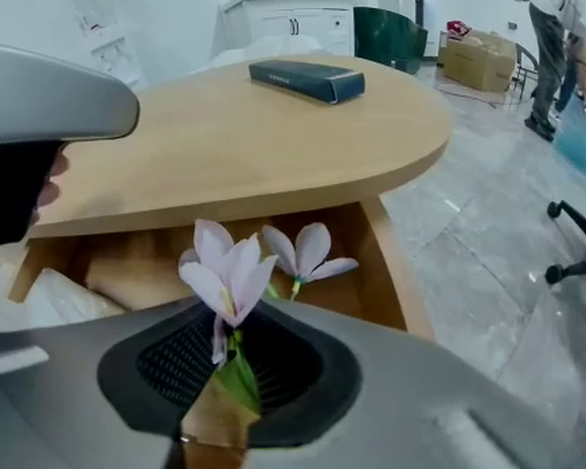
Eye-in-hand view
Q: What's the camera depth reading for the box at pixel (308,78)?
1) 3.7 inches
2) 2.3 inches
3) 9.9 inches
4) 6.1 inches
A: 4
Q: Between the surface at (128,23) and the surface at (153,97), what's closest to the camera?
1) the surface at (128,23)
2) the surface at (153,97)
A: 2
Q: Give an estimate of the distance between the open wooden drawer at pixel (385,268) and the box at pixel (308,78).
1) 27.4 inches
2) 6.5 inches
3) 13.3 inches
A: 2
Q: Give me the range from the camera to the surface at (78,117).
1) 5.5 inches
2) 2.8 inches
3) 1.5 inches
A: 3
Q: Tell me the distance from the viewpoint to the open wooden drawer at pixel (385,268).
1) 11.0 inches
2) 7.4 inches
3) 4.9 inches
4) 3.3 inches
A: 3
